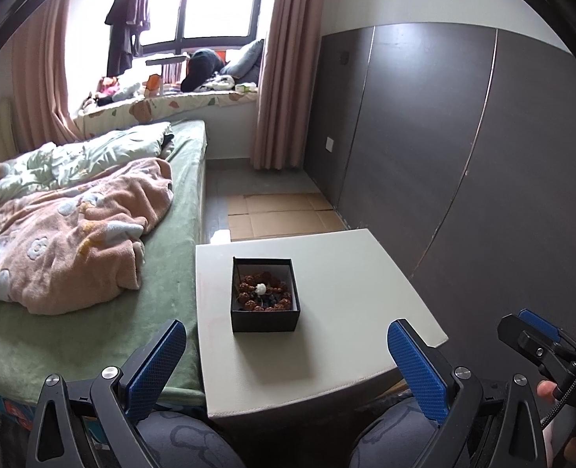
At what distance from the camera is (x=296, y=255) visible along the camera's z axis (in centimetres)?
51.8

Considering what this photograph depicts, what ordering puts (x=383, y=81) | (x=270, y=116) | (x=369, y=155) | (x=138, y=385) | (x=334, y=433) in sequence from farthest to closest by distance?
1. (x=270, y=116)
2. (x=369, y=155)
3. (x=383, y=81)
4. (x=334, y=433)
5. (x=138, y=385)

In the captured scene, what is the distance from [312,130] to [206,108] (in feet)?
2.700

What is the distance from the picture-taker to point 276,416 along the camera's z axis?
0.308 meters

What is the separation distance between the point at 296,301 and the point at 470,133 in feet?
2.415

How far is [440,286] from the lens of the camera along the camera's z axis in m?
0.740

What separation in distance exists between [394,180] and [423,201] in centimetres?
19.5

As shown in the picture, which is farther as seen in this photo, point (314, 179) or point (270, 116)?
point (314, 179)

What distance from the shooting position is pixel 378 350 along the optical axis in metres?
0.347

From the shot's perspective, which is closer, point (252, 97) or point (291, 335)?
point (291, 335)

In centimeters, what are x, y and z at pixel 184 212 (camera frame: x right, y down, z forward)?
(-28.0, -6.1, 61.1)

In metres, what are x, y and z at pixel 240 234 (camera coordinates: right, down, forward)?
(-0.247, 0.004, 1.250)

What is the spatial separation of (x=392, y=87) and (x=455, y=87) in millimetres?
359

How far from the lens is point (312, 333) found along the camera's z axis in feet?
1.213

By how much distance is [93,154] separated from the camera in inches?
28.64

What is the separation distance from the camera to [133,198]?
20.42 inches

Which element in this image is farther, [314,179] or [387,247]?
[314,179]

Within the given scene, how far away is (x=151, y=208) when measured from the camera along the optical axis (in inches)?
21.23

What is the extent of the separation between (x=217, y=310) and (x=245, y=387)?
14.3 cm

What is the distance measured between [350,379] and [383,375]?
6.6cm

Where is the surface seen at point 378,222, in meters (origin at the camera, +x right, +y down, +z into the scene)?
(0.435, -0.061, 1.109)

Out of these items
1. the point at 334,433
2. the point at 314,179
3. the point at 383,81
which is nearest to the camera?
the point at 334,433

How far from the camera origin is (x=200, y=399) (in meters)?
0.263
